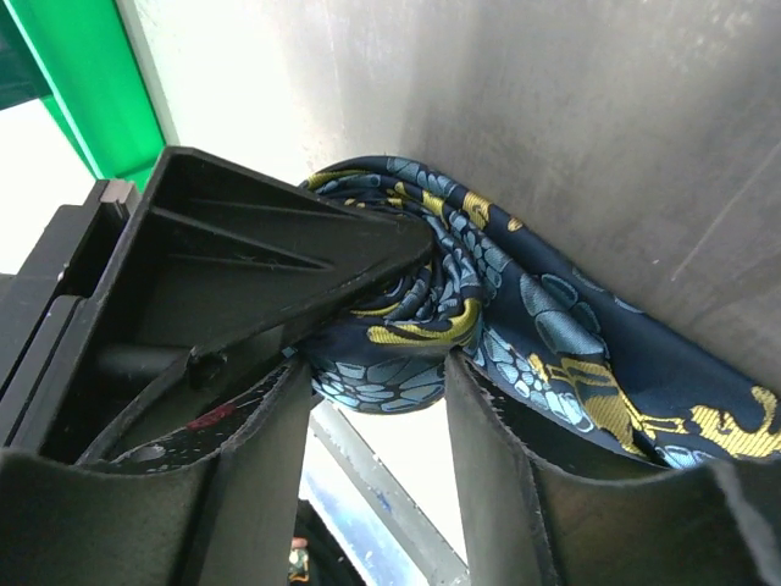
is the fabric near column 565, row 347 left of the jaws -> no
Tell me the distance from the camera to the fabric near column 565, row 347. I need it in inches. -> 4.8 inches
